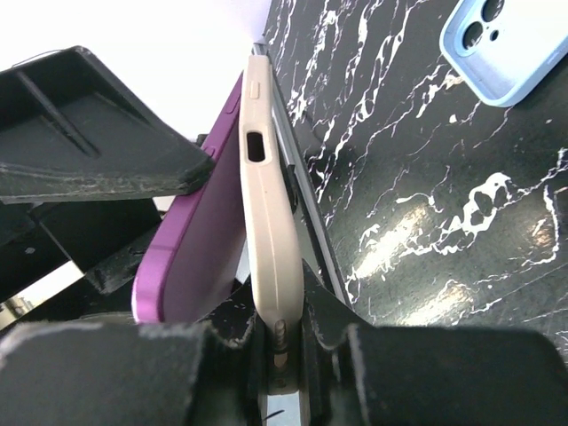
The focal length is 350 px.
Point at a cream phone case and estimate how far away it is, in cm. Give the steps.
Position in the image: (265, 213)
Endpoints: (243, 204), (287, 199)
Apparent span = √((287 − 243)² + (204 − 199)²) = 44 px
Real span ≈ 1.1 cm
Distance = focal length × real span ÷ apparent span = 350 × 1.1 ÷ 44 = 8.8 cm
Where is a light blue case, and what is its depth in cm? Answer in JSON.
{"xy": [497, 45], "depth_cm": 19.9}
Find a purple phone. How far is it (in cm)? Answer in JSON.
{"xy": [191, 257], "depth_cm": 9.9}
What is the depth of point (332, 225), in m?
0.39
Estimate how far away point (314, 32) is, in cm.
43.6
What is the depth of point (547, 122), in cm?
17.6
